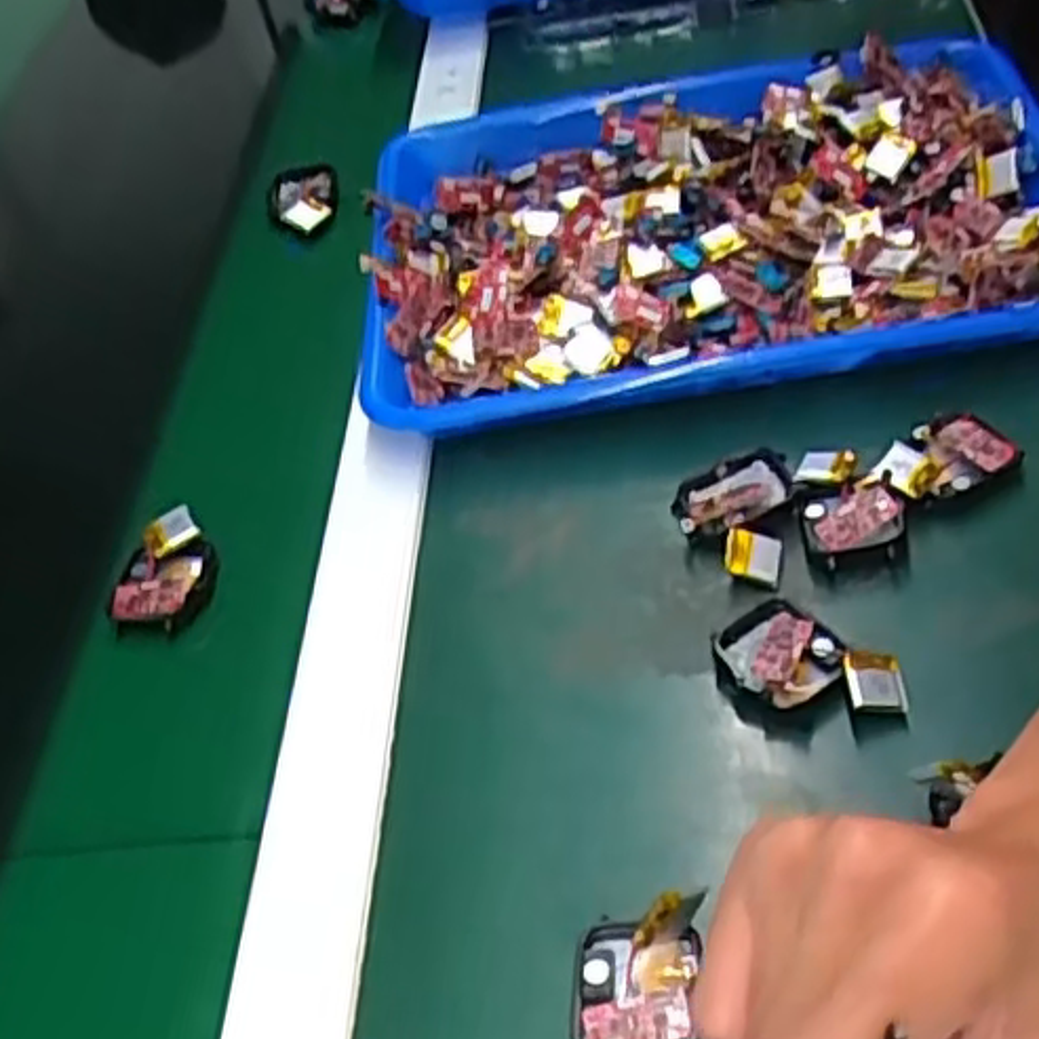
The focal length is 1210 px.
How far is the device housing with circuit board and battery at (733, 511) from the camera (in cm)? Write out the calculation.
Opposite edges: (761, 449), (760, 589)
Actual size ≈ 5.6 cm
Apparent size = √((761 - 760)² + (589 - 449)²) = 140 px
Distance = focal length · actual size / apparent size = 1210 · 5.6 / 140 = 48.4 cm
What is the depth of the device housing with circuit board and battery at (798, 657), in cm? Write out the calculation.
Opposite edges: (729, 624), (905, 717)
Actual size ≈ 7.0 cm
Apparent size = √((905 - 729)² + (717 - 624)²) = 199 px
Distance = focal length · actual size / apparent size = 1210 · 7.0 / 199 = 42.6 cm
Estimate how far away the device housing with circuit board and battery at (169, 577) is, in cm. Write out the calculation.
Opposite edges: (189, 507), (118, 632)
Actual size ≈ 6.0 cm
Apparent size = √((189 - 118)² + (632 - 507)²) = 144 px
Distance = focal length · actual size / apparent size = 1210 · 6.0 / 144 = 50.4 cm
